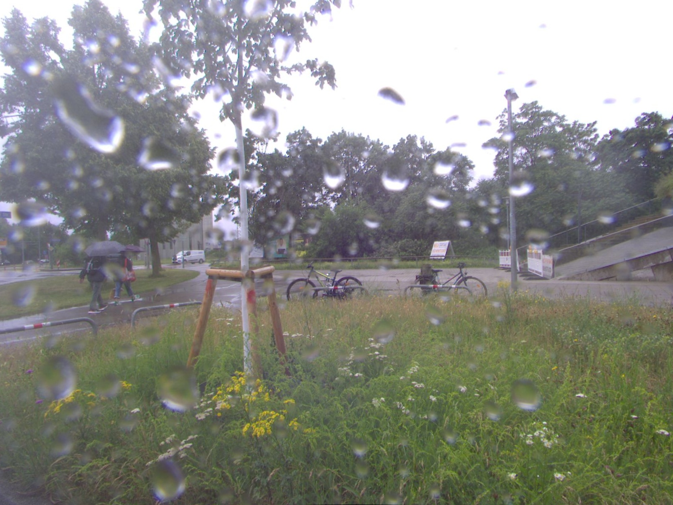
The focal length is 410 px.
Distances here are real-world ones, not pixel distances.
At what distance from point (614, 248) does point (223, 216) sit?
42448mm

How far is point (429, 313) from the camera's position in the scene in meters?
6.75

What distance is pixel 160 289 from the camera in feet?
55.9

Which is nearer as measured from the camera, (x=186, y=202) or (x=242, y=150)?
(x=242, y=150)

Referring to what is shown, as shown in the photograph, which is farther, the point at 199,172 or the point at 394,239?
the point at 394,239

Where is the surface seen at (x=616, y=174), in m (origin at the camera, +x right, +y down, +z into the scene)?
(23.82, -6.36, 34.29)

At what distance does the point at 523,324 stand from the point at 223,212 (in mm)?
45398

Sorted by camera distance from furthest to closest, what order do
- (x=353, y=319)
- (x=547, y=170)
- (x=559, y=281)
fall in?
(x=547, y=170) → (x=559, y=281) → (x=353, y=319)

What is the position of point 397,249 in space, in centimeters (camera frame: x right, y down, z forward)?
(599, -25, 4047)

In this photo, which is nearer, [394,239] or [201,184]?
[201,184]

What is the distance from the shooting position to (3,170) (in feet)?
57.8

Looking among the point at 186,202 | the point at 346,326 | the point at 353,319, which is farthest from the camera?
the point at 186,202

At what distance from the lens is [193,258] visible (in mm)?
62141

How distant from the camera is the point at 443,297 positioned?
7.96 metres

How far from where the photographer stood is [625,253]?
45.6 feet

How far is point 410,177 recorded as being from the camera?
164 ft

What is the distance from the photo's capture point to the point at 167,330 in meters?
6.63

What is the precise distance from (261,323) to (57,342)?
8.86 feet

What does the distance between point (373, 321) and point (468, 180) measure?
4052cm

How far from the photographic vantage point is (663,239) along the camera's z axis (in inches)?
524

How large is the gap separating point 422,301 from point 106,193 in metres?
15.2

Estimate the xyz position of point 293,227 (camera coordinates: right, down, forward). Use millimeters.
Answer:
(-5377, -2973, 52612)

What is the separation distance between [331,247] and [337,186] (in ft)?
96.0
